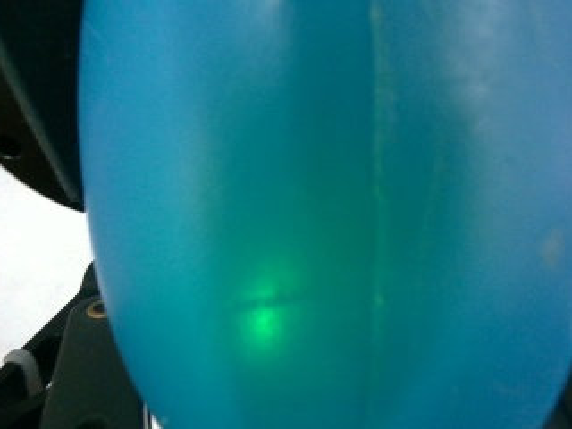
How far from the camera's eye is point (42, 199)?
9.85 inches

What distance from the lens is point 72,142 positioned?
4.9 centimetres

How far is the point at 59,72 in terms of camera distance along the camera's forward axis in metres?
0.04

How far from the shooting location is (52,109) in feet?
0.14

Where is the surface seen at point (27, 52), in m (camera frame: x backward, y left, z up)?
(-0.038, 0.027, 0.017)

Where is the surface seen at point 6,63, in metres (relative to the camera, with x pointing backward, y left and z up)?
(-0.036, 0.028, 0.015)

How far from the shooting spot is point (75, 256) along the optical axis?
0.24m

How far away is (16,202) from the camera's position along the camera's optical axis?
248 mm

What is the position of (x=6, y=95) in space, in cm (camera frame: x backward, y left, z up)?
(-4.1, 3.1, 1.3)

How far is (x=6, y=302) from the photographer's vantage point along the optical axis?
0.22m

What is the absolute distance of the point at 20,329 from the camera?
0.22 meters

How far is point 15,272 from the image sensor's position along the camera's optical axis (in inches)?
9.02
